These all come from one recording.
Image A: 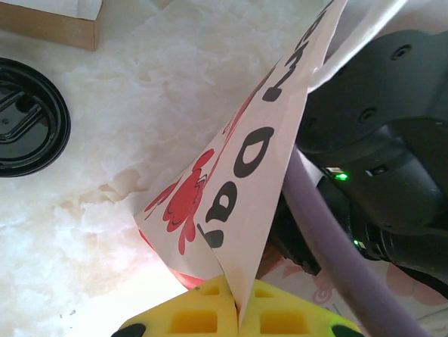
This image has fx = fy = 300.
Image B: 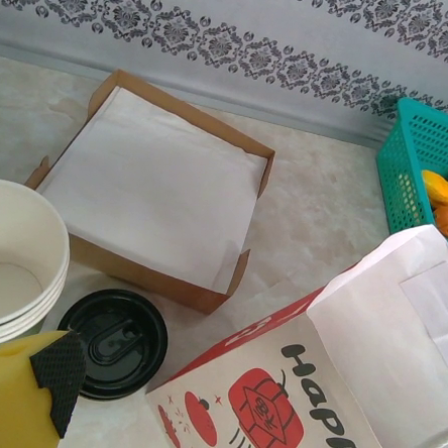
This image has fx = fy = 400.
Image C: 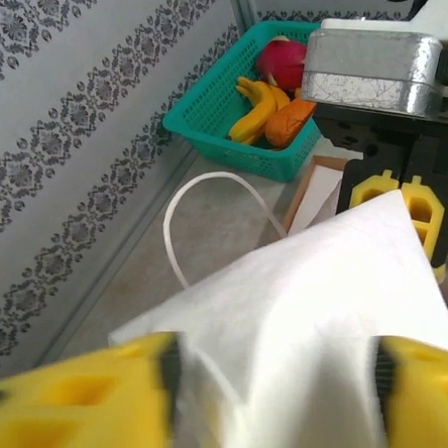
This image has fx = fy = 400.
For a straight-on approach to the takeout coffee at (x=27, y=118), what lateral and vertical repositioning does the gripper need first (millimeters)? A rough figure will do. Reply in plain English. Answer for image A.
That's 175 mm to the left and 14 mm up.
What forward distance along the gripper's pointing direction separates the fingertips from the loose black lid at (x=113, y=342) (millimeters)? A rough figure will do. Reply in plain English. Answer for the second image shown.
189 mm in the pointing direction.
